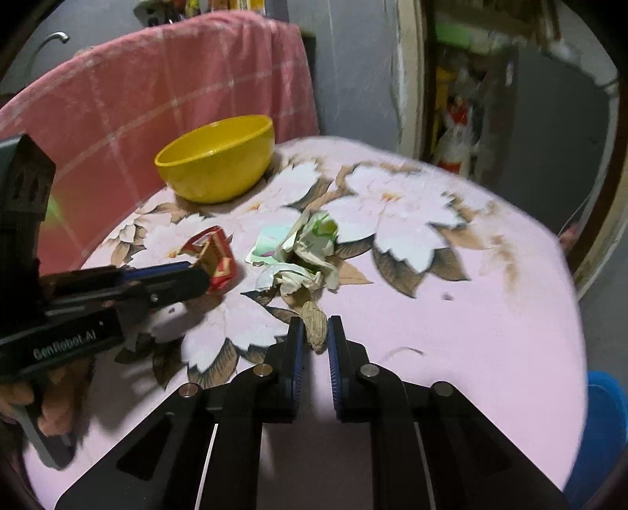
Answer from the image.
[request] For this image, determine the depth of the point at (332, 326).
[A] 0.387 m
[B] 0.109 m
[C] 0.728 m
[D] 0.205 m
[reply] [B] 0.109 m
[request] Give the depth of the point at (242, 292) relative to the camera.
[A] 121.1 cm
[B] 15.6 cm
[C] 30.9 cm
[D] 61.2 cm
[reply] [B] 15.6 cm
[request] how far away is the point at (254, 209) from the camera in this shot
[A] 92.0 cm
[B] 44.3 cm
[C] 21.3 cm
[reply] [C] 21.3 cm
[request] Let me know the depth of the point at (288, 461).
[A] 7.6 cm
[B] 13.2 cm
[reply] [A] 7.6 cm
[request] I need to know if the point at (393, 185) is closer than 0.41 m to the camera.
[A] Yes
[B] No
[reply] [A] Yes
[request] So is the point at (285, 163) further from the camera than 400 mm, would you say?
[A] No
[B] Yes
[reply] [A] No
